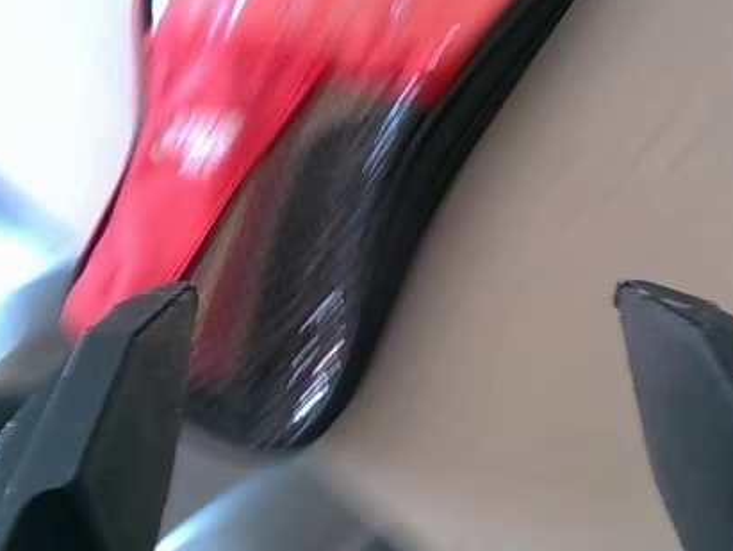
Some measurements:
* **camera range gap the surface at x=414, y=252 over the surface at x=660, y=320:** 10.5 cm
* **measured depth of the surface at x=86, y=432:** 7.8 cm
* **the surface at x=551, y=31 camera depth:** 20.5 cm
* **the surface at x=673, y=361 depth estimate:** 10.3 cm
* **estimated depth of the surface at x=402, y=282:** 21.1 cm
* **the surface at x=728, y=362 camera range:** 9.1 cm
